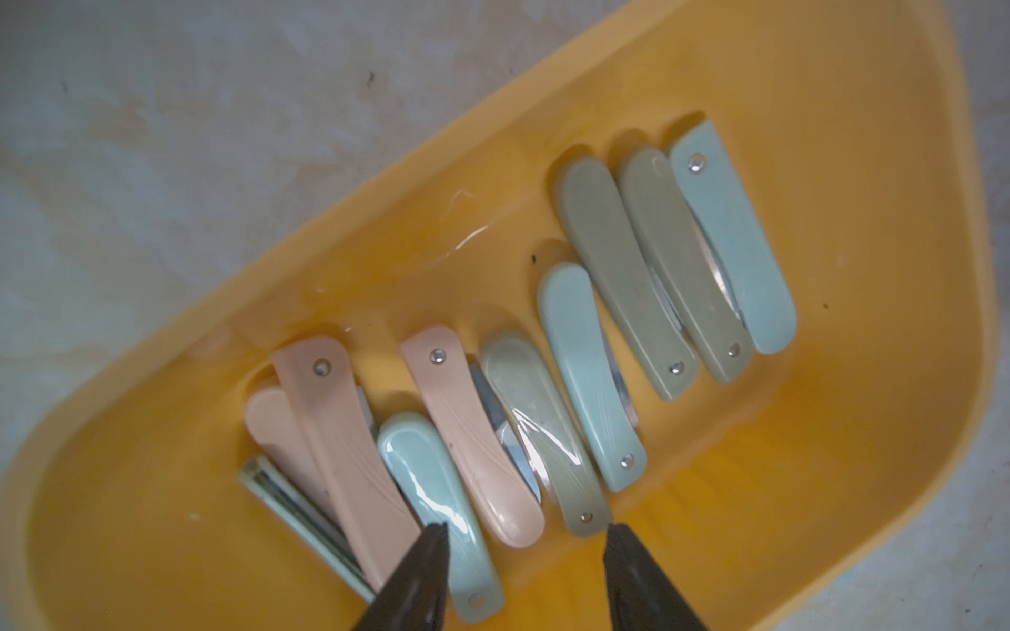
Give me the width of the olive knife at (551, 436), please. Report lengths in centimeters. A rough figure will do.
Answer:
around 2 cm
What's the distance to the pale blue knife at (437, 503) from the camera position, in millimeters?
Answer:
around 135 mm
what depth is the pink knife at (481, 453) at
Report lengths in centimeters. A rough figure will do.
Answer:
around 14 cm
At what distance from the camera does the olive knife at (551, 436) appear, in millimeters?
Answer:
around 140 mm
